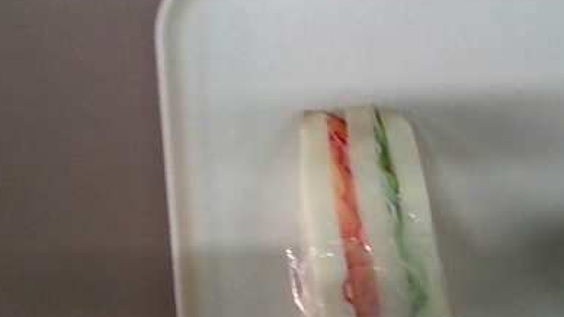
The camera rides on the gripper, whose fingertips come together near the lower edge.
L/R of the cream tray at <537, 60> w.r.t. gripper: Right
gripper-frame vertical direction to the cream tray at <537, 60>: Up
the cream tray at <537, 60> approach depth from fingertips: 8.6 centimeters
